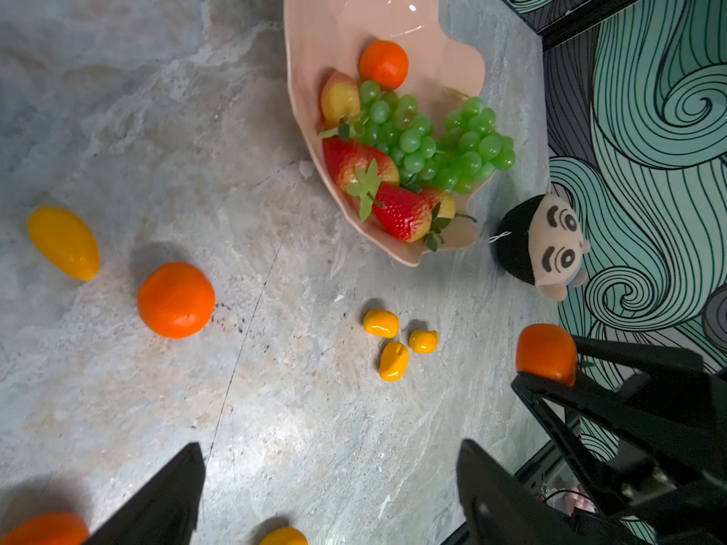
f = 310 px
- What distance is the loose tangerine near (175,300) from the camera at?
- The loose tangerine near (175,300) sits about 16.5 cm away.
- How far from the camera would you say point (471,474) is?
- Estimated at 8.8 cm.
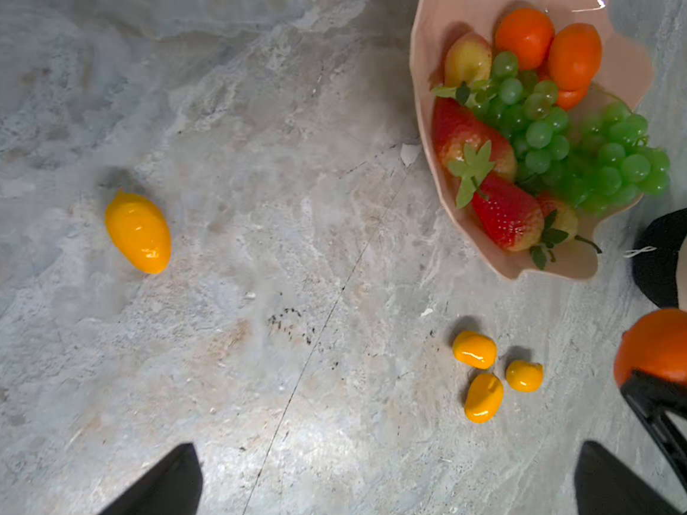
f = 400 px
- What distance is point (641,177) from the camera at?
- Point (641,177) sits about 25.4 cm away.
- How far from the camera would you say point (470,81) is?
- Estimated at 24.8 cm.
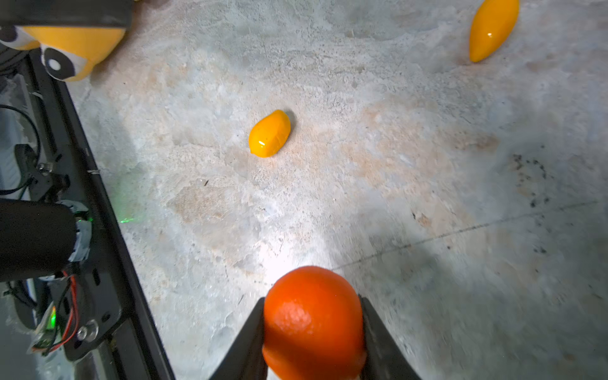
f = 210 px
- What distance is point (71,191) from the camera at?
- Point (71,191) sits about 22.3 cm away.
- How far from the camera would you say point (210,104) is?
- Estimated at 21.2 cm.
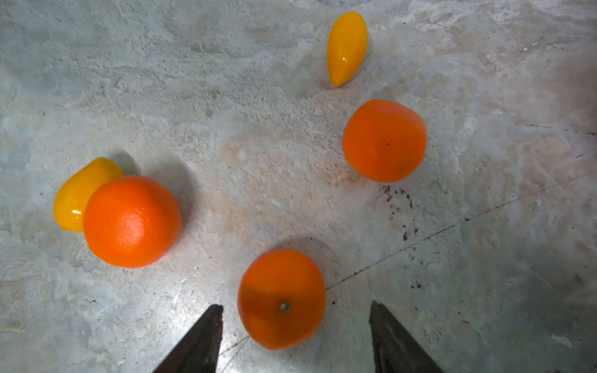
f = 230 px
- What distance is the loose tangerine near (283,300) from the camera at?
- The loose tangerine near (283,300) sits about 10.4 cm away.
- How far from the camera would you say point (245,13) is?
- Estimated at 16.1 cm.
